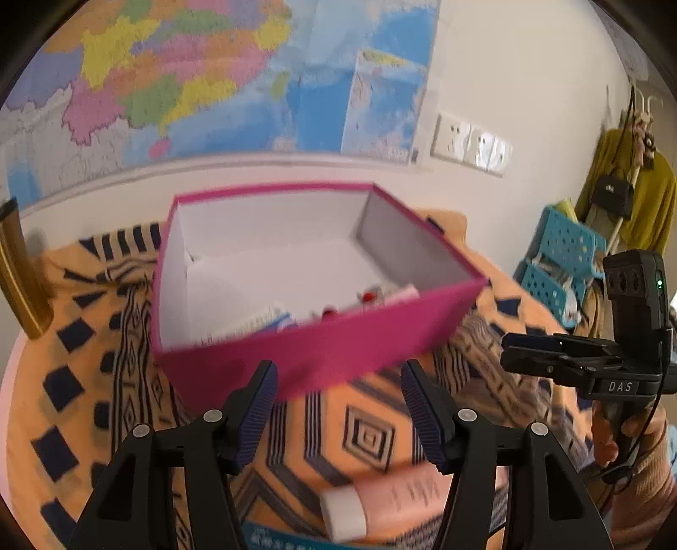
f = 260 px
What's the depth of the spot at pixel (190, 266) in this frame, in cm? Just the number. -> 32.2
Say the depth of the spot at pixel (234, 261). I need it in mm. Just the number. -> 347
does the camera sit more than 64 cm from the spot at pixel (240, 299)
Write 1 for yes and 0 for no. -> 0
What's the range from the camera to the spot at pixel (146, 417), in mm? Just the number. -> 171
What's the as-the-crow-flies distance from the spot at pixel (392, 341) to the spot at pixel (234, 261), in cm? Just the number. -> 24.8
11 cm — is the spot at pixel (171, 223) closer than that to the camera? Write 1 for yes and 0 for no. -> 0
